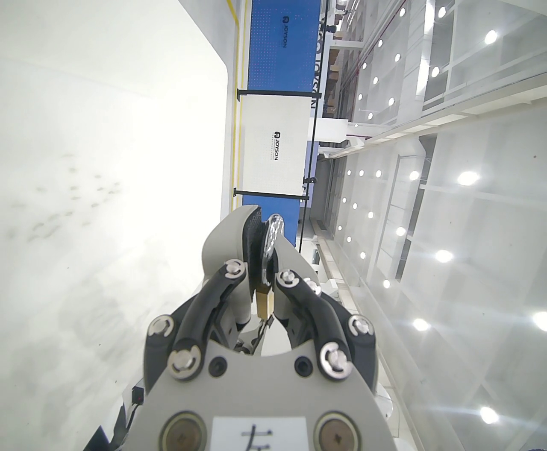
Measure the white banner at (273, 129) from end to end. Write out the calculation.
Physical size ≈ 147.4 cm
Edge pixels: (271, 192), (275, 95)
Size in the image = sqrt((275 - 271)^2 + (192 - 95)^2) = 97 px
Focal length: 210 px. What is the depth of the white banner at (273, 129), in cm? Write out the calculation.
Distance = focal length * physical size / size in the image = 210 * 147.4 / 97 = 319.1 cm
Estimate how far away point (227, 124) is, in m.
2.895
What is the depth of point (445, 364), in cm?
327.1
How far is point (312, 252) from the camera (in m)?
6.810
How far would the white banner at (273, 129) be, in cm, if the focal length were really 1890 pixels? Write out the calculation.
Distance = focal length * physical size / size in the image = 1890 * 147.4 / 97 = 2872.0 cm
